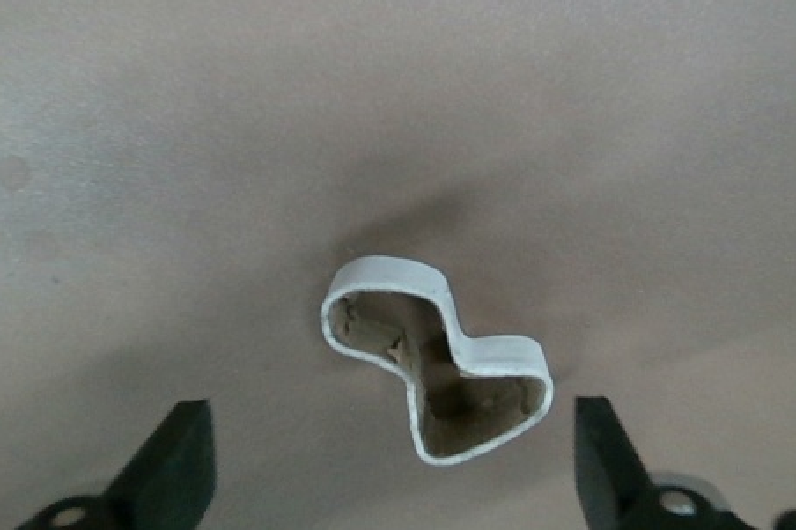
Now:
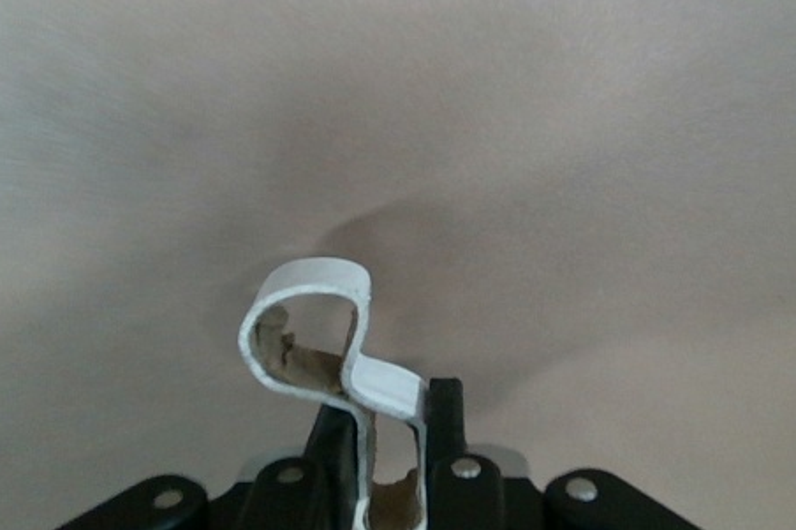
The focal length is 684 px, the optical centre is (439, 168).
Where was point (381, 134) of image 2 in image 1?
[429, 137]
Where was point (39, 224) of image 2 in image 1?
[120, 220]
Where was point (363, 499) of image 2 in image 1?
moved
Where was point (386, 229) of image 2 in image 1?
[434, 228]
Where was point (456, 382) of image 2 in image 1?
on the gripper
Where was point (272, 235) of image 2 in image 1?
[327, 232]
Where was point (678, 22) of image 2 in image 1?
[713, 28]
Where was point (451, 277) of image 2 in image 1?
[496, 274]
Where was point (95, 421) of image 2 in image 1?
[165, 405]
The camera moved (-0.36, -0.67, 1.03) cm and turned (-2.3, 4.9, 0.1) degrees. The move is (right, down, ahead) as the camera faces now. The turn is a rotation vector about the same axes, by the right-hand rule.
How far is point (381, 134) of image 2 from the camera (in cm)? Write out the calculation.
In image 1: (429, 137)
Lens distortion: small
Corrected for the turn = (429, 137) rotated by (2.3, -4.9, -0.1) degrees = (370, 109)
Disparity in y = 109 - 134 = -25 px
Pixels from centre = 109 - 168 = -59 px
Depth = (focal length * move down - pixels from centre * move ahead) / disparity = (684 * (-0.67) - (-59) * 1.03) / (-25) = (-458.28 - (-60.77)) / (-25) = -397.51 / (-25) = 15.9 cm
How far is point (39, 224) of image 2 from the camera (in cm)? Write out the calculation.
In image 1: (120, 220)
Lens distortion: small
Corrected for the turn = (120, 220) rotated by (2.3, -4.9, -0.1) degrees = (47, 195)
Disparity in y = 195 - 224 = -29 px
Pixels from centre = 195 - 168 = 27 px
Depth = (focal length * move down - pixels from centre * move ahead) / disparity = (684 * (-0.67) - 27 * 1.03) / (-29) = (-458.28 - 27.81) / (-29) = -486.09 / (-29) = 16.8 cm
